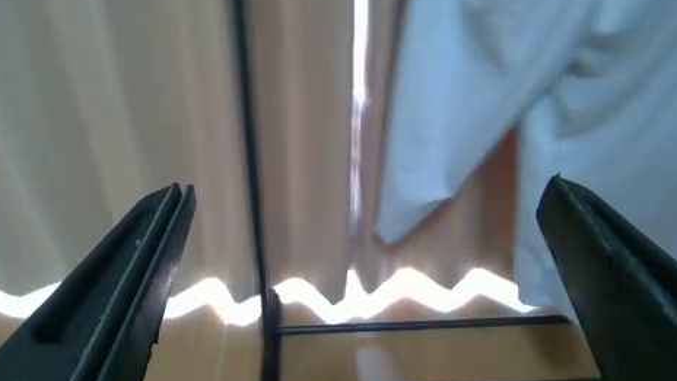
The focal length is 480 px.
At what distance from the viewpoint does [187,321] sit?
1.02 metres

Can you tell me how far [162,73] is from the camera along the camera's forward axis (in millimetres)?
790

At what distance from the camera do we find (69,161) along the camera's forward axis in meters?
0.89

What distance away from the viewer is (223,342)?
980 millimetres

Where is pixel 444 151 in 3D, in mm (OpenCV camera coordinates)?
(165, -62, 761)

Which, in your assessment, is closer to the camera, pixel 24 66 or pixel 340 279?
pixel 24 66

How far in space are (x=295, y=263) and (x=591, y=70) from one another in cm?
68.6

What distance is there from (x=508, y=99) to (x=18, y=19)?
0.76 meters

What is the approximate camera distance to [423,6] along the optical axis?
71.0cm

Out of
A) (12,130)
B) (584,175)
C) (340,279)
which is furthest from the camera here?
(340,279)

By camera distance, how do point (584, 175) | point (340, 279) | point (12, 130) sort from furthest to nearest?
point (340, 279)
point (12, 130)
point (584, 175)

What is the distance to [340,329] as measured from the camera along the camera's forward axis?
3.289 feet

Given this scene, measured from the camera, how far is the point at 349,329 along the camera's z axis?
3.285 ft

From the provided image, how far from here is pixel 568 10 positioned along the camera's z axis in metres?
0.58

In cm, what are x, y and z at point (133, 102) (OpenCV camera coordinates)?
(-34.4, -14.6, 79.4)

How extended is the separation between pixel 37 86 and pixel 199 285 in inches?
20.12

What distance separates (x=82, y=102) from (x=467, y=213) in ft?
2.42

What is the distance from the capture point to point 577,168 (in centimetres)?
66.4

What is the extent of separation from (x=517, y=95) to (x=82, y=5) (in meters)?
0.64

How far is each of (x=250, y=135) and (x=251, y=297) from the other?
515mm

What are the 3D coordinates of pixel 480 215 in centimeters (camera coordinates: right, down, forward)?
(28.1, 5.0, 95.5)

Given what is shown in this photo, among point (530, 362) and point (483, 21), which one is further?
point (530, 362)
